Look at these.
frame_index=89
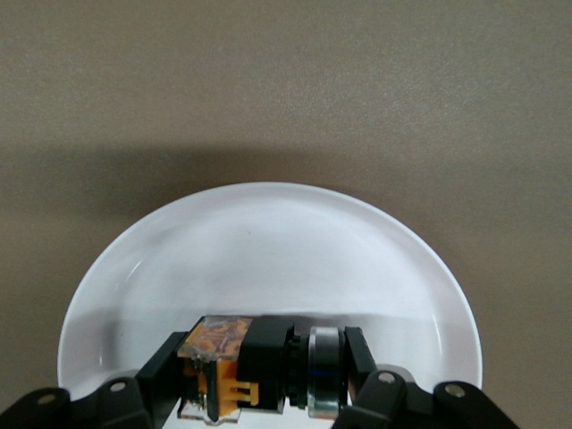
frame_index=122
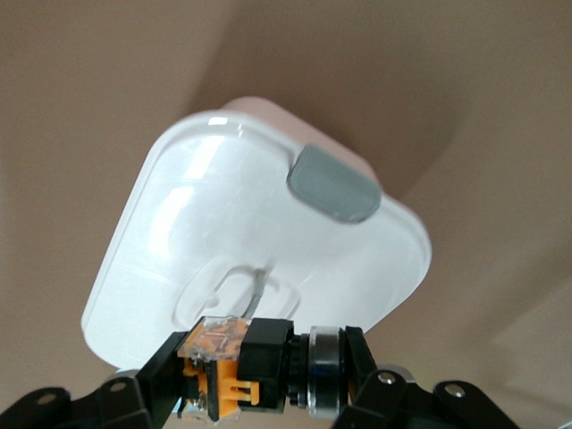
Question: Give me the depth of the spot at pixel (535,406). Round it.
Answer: 0.67 m

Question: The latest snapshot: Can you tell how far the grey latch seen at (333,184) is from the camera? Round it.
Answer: 0.24 m

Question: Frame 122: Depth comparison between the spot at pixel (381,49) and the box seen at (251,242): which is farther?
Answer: the spot at pixel (381,49)

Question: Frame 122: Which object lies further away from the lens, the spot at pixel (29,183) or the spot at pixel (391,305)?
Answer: the spot at pixel (29,183)

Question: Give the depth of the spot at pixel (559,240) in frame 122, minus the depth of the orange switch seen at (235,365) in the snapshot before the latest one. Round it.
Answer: 0.32 m

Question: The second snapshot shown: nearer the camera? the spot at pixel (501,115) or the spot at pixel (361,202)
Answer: the spot at pixel (361,202)

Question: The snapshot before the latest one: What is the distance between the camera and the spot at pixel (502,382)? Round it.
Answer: 0.17 m

